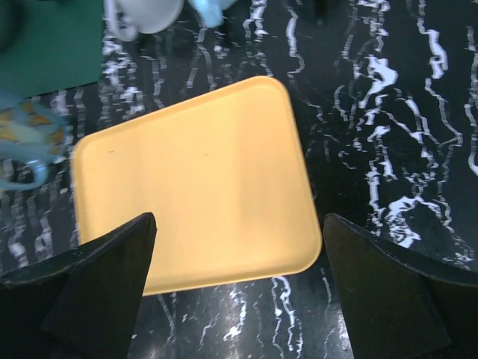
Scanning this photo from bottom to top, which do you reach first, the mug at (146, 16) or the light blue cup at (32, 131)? the light blue cup
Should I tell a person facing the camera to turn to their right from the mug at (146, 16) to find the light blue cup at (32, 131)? yes
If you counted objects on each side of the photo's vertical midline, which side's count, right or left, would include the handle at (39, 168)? left
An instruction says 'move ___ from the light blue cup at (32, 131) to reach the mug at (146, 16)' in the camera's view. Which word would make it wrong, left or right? left
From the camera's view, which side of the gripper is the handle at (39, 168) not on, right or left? right
